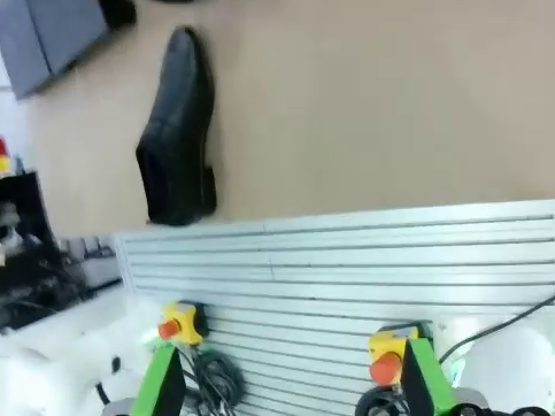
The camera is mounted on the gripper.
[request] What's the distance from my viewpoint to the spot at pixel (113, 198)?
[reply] 75.5 cm
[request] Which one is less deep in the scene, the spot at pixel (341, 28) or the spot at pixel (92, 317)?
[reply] the spot at pixel (341, 28)
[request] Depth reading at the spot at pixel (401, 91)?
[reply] 40.8 cm
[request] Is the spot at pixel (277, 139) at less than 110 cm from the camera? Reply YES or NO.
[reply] YES
